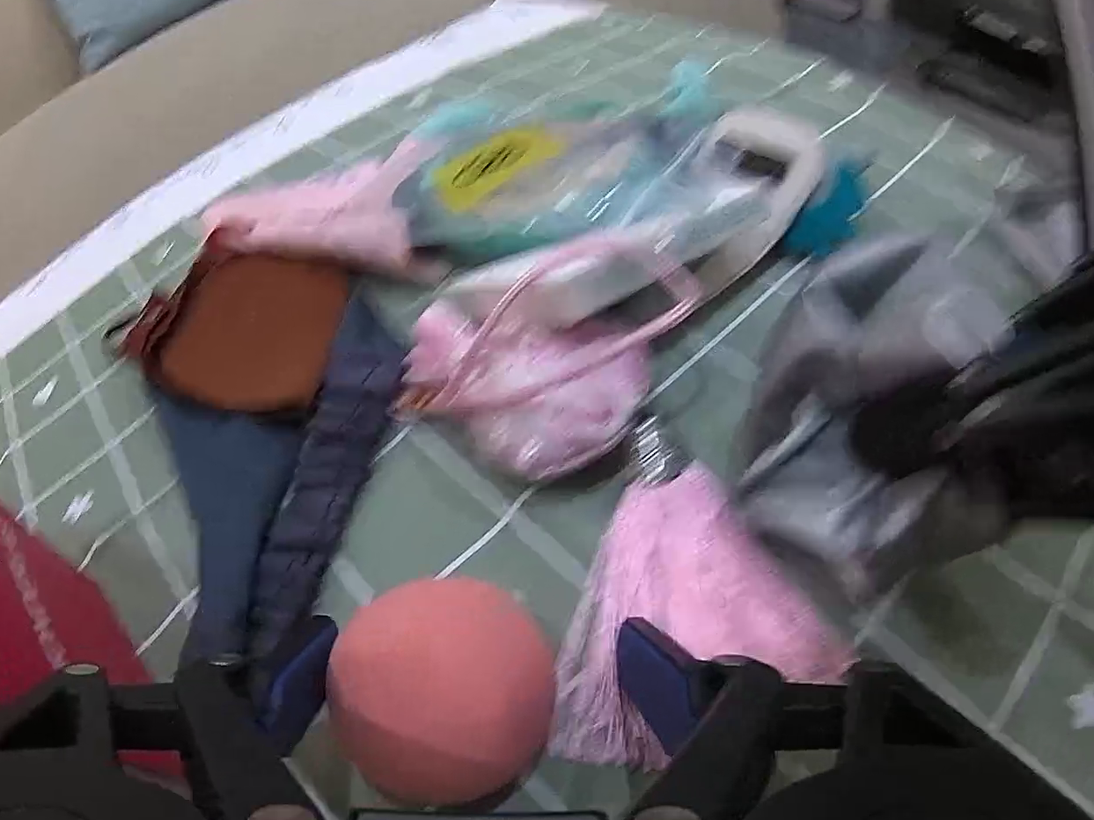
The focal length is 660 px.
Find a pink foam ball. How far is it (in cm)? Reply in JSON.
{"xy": [442, 672], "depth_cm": 12.2}
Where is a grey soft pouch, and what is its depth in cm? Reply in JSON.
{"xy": [887, 311], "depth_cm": 13.1}
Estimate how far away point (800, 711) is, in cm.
8.8
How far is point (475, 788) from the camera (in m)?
0.12
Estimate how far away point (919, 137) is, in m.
0.28
